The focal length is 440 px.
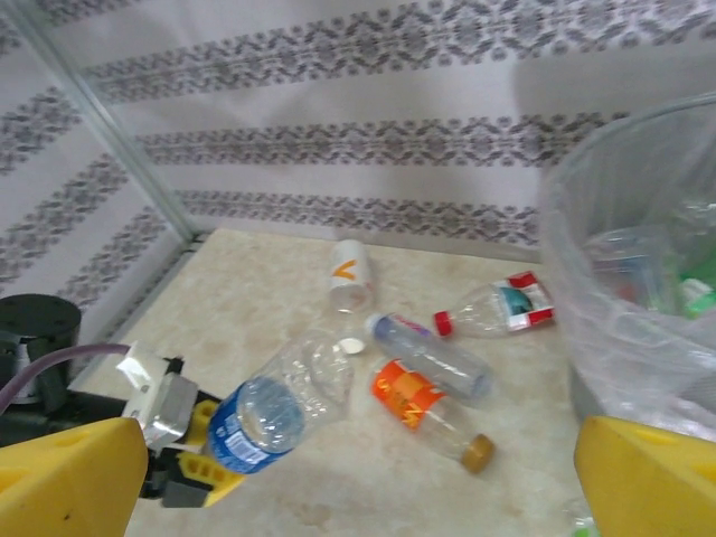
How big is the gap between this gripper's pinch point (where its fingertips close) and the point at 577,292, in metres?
0.23

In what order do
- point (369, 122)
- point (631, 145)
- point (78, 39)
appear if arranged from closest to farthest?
point (631, 145) → point (369, 122) → point (78, 39)

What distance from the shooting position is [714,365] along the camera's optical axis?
0.737ft

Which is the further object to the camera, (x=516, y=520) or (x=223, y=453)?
(x=516, y=520)

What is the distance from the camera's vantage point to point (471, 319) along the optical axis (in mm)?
586

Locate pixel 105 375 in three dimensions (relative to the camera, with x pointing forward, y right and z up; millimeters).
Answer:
(763, -442, -179)

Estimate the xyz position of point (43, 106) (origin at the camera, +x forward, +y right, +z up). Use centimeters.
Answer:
(74.2, -53.7, 28.4)

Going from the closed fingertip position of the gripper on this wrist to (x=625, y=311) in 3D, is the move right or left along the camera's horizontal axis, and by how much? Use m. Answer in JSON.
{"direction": "right", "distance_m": 0.153}

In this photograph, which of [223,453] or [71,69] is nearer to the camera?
[223,453]

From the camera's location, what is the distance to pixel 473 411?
20.76 inches

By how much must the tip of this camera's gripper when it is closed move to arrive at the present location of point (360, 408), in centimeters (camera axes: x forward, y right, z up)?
(48.1, 0.3, -14.2)

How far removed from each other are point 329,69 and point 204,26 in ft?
0.62

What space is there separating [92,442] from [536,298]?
0.56m

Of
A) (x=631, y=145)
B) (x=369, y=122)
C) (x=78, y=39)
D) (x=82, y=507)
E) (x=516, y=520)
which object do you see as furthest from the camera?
(x=78, y=39)

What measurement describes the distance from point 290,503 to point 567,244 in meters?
0.43

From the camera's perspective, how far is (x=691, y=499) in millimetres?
63

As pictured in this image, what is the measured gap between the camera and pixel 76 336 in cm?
31.7

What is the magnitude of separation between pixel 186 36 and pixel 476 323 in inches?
22.34

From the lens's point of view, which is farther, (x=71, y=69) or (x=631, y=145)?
(x=71, y=69)

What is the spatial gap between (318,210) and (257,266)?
0.546ft

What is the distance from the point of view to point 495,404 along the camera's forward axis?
52.6 centimetres

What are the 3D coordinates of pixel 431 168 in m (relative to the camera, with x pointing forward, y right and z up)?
(0.607, 0.101, 0.145)

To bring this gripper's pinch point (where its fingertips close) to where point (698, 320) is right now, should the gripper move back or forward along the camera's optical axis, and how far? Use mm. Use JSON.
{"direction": "forward", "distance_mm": 139}

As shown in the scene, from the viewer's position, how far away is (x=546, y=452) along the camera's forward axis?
47.3cm

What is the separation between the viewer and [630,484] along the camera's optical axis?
77 mm

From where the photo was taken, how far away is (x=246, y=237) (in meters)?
0.92

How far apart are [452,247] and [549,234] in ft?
1.29
